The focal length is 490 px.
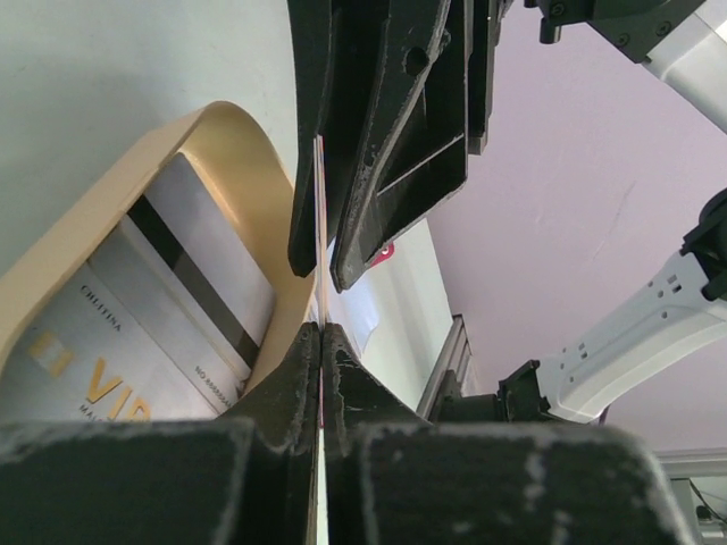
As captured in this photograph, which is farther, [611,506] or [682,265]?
[682,265]

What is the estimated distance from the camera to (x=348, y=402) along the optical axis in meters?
0.09

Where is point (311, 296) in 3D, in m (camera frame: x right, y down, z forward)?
(-0.026, 0.012, 0.239)

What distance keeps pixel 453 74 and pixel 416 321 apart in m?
0.44

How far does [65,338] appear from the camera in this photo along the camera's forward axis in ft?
0.42

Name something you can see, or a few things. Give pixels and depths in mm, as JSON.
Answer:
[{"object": "beige oval tray", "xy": [218, 119], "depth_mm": 211}]

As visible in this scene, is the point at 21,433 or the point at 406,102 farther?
the point at 406,102

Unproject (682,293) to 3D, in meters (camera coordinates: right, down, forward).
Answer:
(0.256, 0.017, 0.411)

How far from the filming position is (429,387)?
585 mm

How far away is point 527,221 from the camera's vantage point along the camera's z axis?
0.82 m

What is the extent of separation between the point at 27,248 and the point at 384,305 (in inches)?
14.51

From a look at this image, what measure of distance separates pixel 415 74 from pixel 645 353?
1.264 ft

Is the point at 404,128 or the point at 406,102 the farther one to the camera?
the point at 404,128

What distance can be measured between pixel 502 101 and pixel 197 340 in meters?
0.73

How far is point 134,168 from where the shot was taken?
165 mm

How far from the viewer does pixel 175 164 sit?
0.19 metres

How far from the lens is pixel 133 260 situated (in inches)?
6.28

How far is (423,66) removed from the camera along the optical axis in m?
0.16
